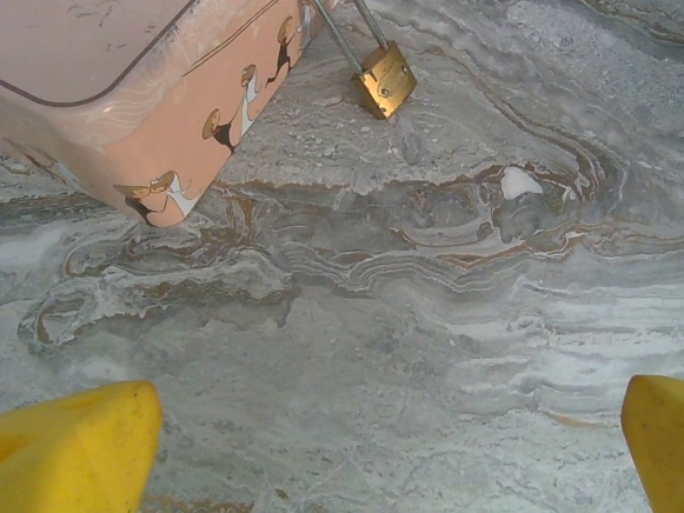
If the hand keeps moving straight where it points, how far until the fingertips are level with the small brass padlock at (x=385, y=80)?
About 16.5 cm
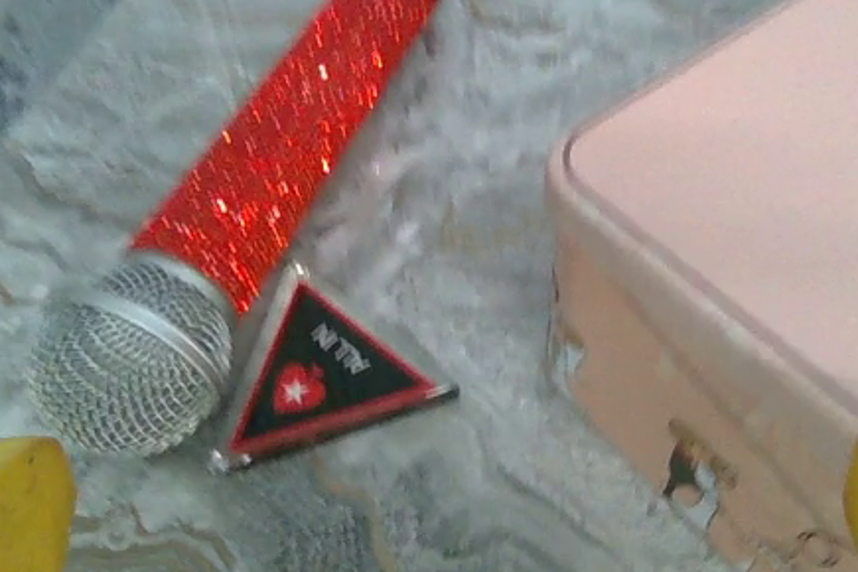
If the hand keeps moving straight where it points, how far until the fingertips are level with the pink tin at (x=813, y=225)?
About 6.5 cm
